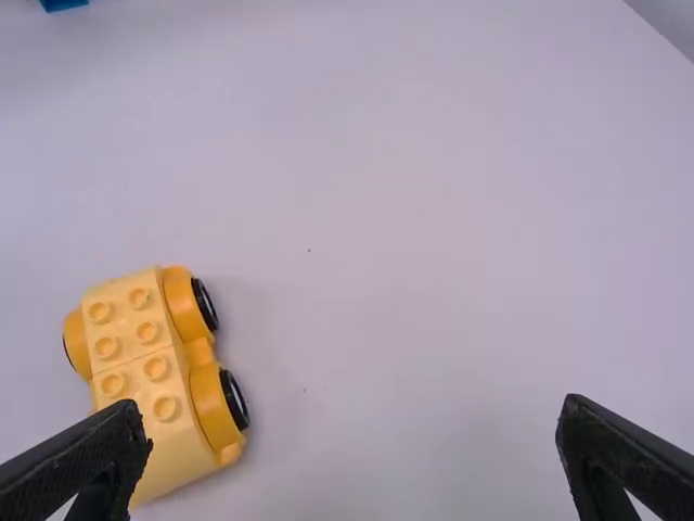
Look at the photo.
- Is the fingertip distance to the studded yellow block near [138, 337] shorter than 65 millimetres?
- no
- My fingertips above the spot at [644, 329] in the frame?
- no
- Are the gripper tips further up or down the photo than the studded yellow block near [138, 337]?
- down
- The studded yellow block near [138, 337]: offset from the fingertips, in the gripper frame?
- 83 millimetres to the left / 25 millimetres down / 67 millimetres forward
